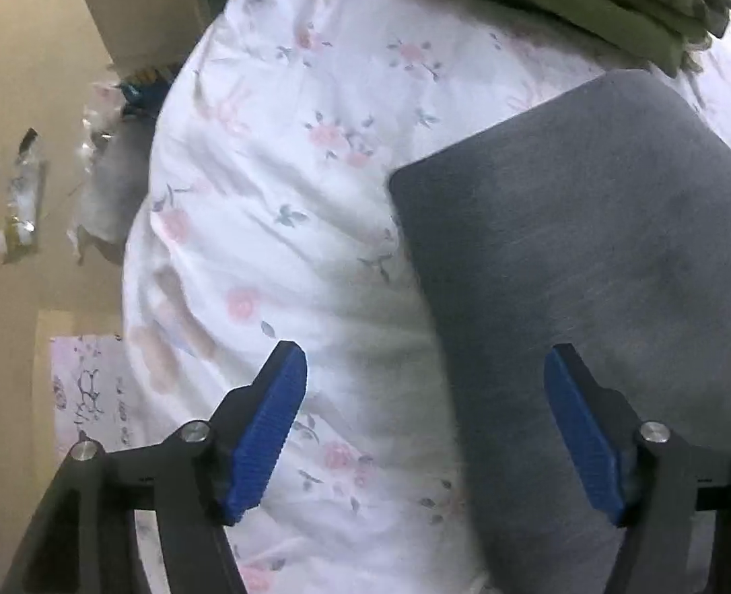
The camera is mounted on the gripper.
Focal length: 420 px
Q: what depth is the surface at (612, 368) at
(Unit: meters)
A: 0.154 meters
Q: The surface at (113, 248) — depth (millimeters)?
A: 700 millimeters
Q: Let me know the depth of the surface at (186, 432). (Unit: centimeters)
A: 8.0 centimeters
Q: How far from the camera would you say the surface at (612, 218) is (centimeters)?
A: 16.8 centimeters
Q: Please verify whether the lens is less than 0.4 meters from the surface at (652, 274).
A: Yes
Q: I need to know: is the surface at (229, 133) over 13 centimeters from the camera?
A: Yes
